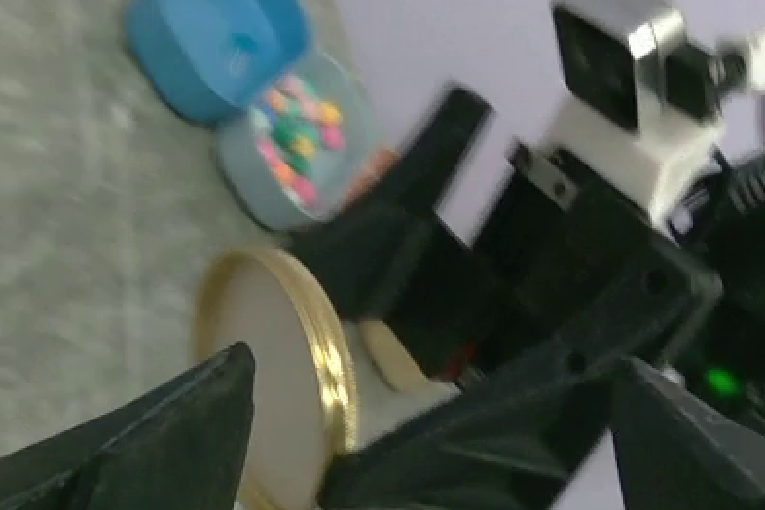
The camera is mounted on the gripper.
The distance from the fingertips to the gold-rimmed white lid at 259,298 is 8.3 cm.
